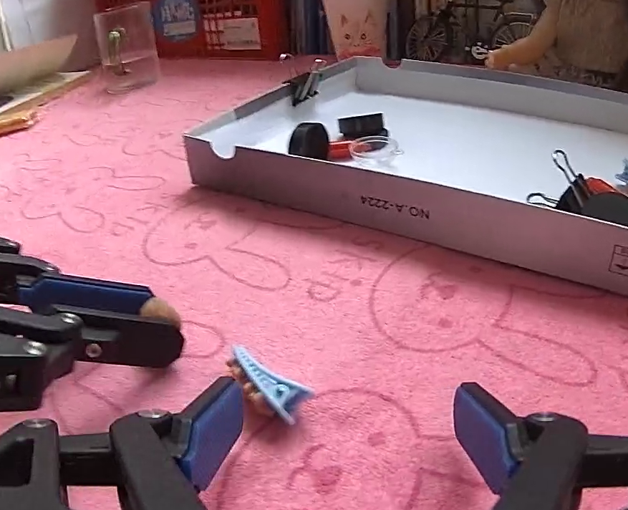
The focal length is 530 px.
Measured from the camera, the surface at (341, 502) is 6.1 inches away.
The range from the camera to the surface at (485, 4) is 21.2 inches.
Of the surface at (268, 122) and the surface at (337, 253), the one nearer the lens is the surface at (337, 253).
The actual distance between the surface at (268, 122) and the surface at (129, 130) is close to 6.2 inches.
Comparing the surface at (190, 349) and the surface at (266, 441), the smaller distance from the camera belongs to the surface at (266, 441).
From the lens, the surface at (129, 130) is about 18.5 inches away.
